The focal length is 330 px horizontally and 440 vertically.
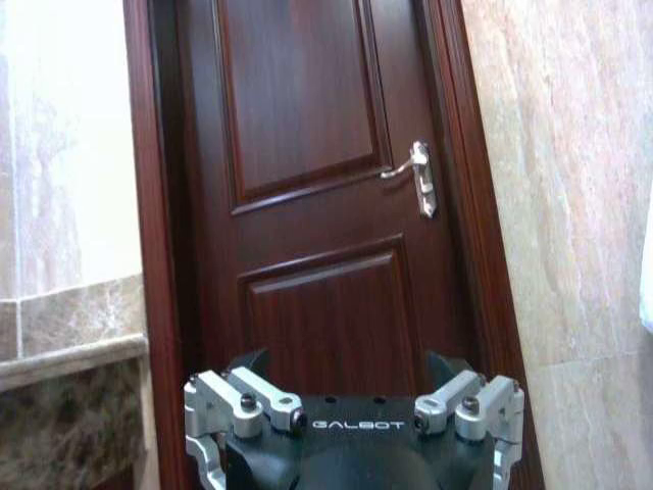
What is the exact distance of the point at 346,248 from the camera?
87.4 cm

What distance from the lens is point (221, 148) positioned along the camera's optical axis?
3.151 ft

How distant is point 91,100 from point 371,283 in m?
0.880

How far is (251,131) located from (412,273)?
0.537 metres

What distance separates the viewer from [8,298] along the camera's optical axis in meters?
0.897

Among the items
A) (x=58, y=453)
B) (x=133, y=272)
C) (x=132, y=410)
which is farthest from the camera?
(x=133, y=272)

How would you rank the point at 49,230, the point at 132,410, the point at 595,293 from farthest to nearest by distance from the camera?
the point at 49,230 > the point at 132,410 > the point at 595,293

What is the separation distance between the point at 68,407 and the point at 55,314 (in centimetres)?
34.8

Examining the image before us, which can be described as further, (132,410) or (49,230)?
(49,230)

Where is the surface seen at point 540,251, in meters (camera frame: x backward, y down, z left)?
(-0.693, 0.006, -0.438)

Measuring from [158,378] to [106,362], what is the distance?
0.451ft

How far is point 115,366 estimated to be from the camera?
747 millimetres

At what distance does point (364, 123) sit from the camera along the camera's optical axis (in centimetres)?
89.1

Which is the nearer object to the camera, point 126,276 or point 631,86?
point 631,86

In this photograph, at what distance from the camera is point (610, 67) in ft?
2.282

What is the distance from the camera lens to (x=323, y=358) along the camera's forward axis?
2.841 feet

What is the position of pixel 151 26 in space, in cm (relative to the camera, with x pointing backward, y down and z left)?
(-91.3, -46.0, 49.7)

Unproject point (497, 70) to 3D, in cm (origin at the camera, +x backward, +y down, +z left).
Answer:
(-74.0, -29.7, -37.1)

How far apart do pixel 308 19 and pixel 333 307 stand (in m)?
0.614

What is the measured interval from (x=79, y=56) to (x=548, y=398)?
1372mm

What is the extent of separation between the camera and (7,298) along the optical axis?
2.936 ft

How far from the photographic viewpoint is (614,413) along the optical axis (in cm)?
64.6
